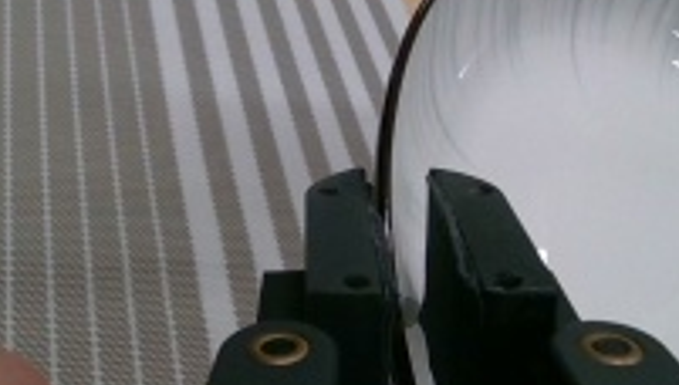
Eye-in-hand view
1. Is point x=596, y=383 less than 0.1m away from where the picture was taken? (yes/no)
yes
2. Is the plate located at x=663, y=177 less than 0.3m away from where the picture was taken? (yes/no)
yes
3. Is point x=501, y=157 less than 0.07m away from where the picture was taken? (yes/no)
no
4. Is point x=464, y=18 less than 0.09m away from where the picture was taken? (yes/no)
no
